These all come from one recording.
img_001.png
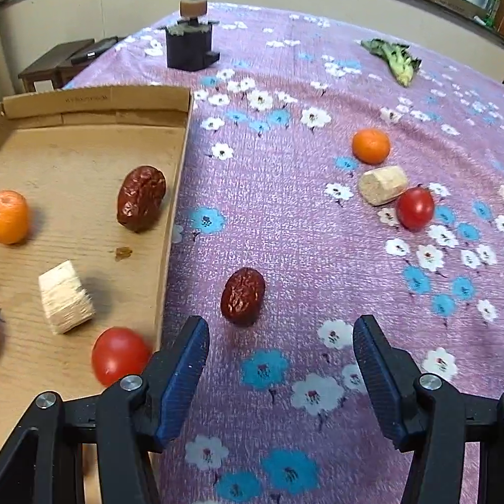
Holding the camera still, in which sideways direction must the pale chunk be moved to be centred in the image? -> left
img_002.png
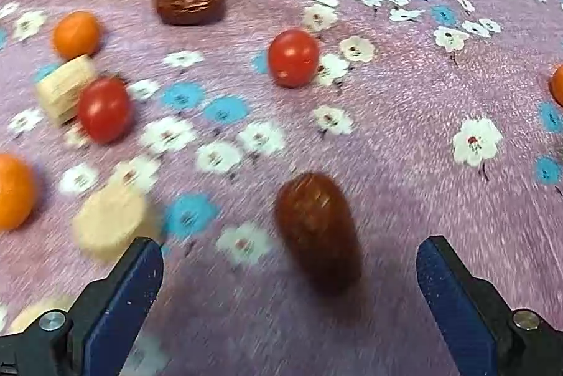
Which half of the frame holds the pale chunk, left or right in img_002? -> left
